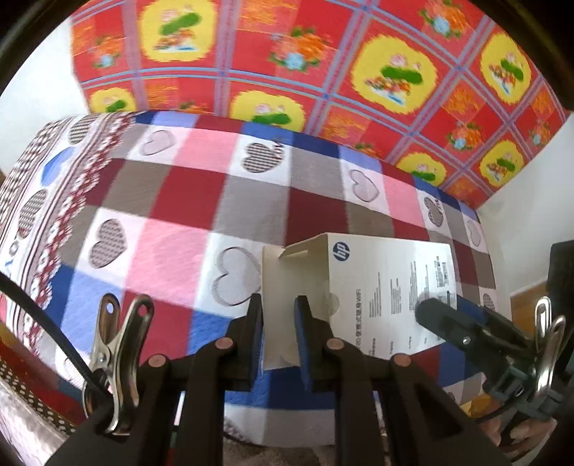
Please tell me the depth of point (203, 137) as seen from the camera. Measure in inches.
10.4 in
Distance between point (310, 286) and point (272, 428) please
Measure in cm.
14.4 cm
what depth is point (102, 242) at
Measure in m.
0.180 m
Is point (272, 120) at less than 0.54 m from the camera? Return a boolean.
true
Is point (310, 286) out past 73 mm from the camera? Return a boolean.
true
